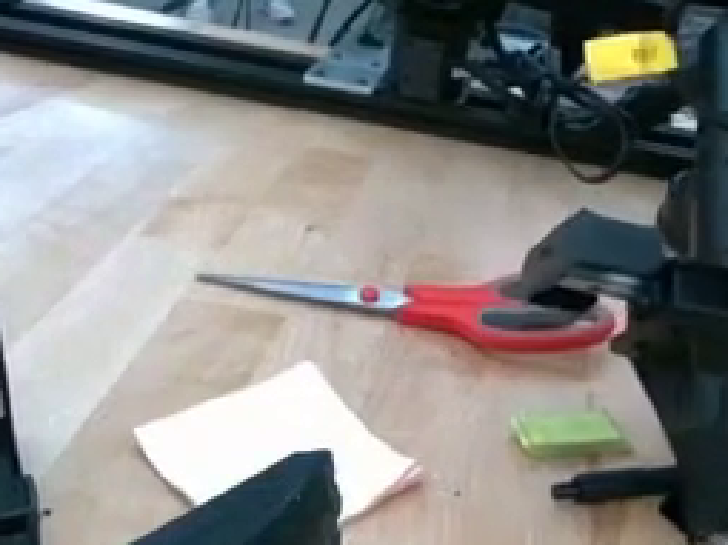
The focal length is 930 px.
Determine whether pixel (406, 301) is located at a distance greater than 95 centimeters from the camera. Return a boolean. False
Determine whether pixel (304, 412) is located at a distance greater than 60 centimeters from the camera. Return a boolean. False
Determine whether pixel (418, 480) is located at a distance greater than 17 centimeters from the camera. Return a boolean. True
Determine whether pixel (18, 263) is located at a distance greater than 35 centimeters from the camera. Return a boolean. True
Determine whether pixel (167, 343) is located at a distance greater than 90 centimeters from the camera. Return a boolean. False
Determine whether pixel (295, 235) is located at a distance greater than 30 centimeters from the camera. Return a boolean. True
